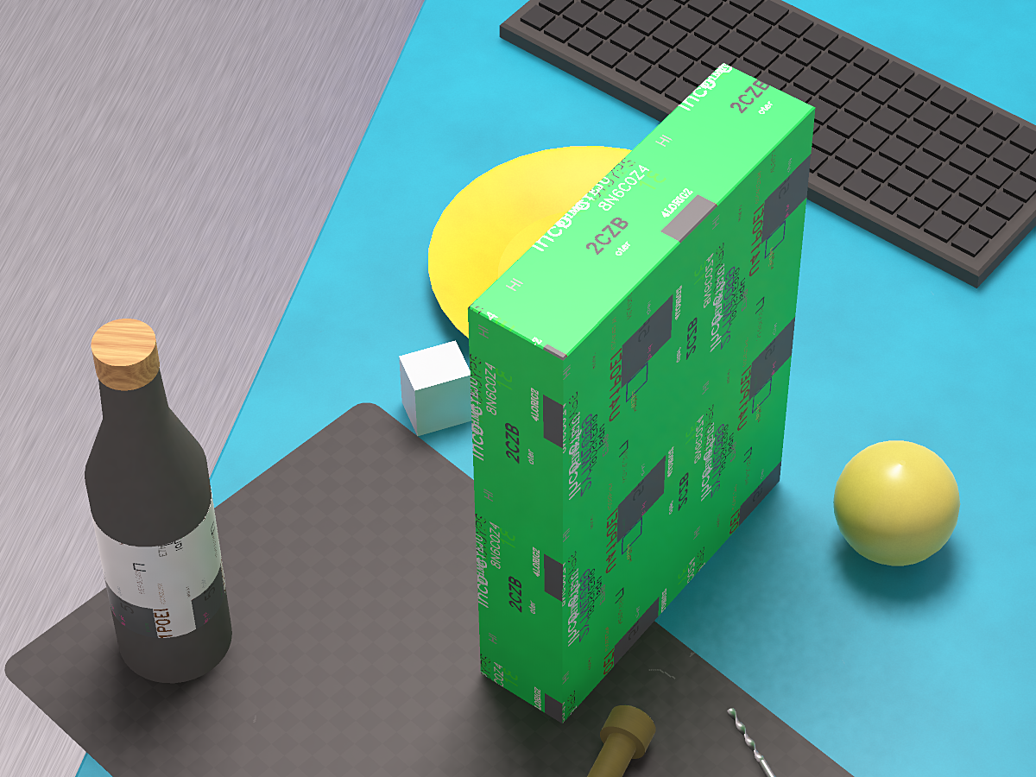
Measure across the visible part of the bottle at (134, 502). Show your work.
Physical size ≈ 5.8 cm
Edge pixels: (91, 509), (210, 491)
Apparent size = √((210 − 91)² + (509 − 491)²) = 120 px
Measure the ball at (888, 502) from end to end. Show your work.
Physical size ≈ 6.6 cm
Edge pixels: (833, 502), (959, 502)
Apparent size = 959 − 833 = 126 px
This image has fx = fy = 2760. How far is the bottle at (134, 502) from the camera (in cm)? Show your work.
Distance from the camera = focal length × physical size ÷ apparent size = 2760 × 5.8 ÷ 120 = 133.4 cm
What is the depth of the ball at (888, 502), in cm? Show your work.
Distance from the camera = focal length × physical size ÷ apparent size = 2760 × 6.6 ÷ 126 = 144.6 cm
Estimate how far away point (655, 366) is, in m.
1.294
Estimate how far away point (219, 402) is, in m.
2.654
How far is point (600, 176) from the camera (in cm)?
166.1
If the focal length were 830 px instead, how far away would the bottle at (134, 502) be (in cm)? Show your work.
Distance from the camera = focal length × physical size ÷ apparent size = 830 × 5.8 ÷ 120 = 40.1 cm
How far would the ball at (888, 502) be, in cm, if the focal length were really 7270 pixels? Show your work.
Distance from the camera = focal length × physical size ÷ apparent size = 7270 × 6.6 ÷ 126 = 380.8 cm
